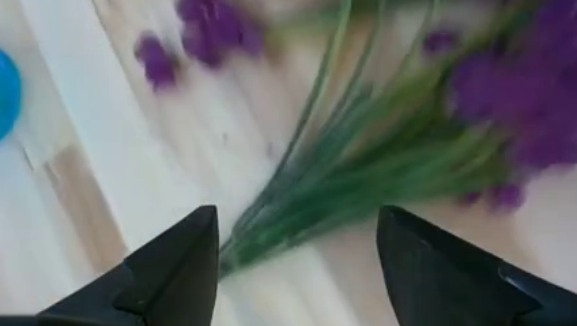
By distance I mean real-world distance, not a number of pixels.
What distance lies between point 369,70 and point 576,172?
91mm

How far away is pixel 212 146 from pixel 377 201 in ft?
0.277

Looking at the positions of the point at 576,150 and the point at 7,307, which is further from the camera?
the point at 7,307

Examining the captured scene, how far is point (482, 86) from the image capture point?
0.181 meters

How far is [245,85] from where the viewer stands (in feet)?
0.705

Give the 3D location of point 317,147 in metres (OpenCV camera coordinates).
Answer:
(0.013, -0.007, 0.205)

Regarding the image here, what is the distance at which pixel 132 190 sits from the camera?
0.766 ft

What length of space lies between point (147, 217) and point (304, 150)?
0.093 meters

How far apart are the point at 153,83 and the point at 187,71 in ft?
0.068

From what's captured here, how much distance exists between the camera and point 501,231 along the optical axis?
188 millimetres

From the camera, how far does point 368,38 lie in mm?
199

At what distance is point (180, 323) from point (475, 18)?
0.566ft

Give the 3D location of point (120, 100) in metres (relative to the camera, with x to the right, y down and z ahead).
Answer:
(-0.092, -0.034, 0.234)

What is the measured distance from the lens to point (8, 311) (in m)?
0.260

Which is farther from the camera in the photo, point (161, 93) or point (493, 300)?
point (161, 93)

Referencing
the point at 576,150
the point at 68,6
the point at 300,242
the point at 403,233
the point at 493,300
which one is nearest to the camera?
the point at 493,300

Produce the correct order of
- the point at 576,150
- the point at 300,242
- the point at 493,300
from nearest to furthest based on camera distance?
the point at 493,300, the point at 576,150, the point at 300,242

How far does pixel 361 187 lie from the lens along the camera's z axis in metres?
0.198

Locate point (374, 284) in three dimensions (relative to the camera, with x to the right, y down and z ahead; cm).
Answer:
(3.8, 5.4, 20.2)

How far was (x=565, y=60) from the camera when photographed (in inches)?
6.86

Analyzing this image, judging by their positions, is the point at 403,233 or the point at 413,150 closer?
the point at 403,233

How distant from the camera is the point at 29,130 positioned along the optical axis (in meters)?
0.252

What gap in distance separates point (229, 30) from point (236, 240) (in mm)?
103
